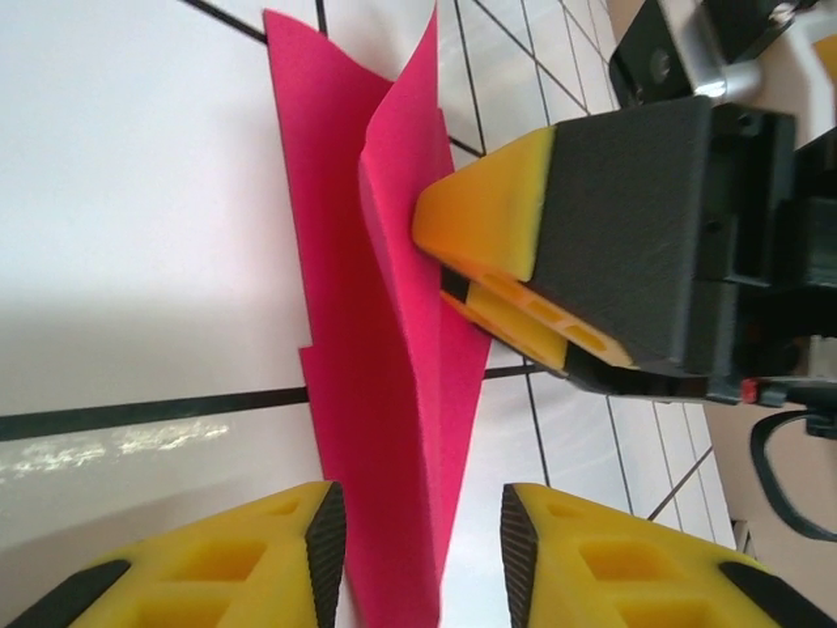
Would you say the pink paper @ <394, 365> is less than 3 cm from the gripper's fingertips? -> no
